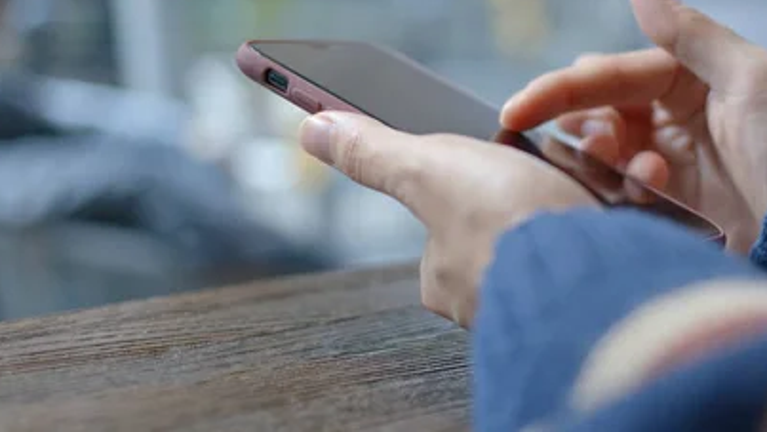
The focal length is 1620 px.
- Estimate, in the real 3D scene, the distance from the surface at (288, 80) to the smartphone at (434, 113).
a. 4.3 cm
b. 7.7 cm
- a. 4.3 cm
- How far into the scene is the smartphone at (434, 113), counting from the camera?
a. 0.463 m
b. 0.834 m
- a. 0.463 m
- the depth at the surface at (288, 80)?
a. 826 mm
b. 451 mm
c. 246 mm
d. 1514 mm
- b. 451 mm
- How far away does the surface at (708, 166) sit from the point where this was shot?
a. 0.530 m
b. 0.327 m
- a. 0.530 m
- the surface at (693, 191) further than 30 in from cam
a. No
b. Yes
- a. No
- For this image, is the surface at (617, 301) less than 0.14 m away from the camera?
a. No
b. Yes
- a. No
